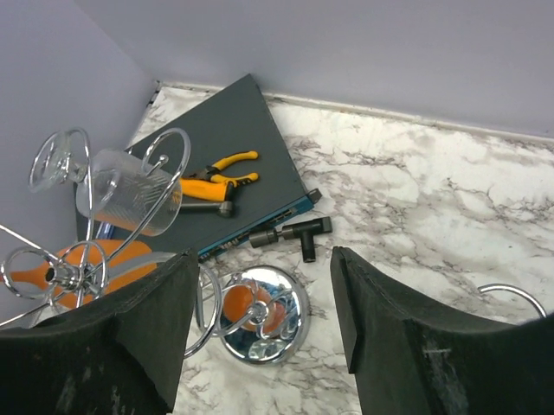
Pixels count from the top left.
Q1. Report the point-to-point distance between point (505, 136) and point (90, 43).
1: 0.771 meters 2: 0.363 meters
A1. 1

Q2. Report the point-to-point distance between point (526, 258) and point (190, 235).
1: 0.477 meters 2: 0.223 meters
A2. 1

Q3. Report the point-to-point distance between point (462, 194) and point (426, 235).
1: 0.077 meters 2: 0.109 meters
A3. 1

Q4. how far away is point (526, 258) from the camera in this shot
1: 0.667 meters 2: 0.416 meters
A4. 2

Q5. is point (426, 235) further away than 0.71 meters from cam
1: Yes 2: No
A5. 2

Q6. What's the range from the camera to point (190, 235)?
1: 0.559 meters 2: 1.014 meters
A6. 1

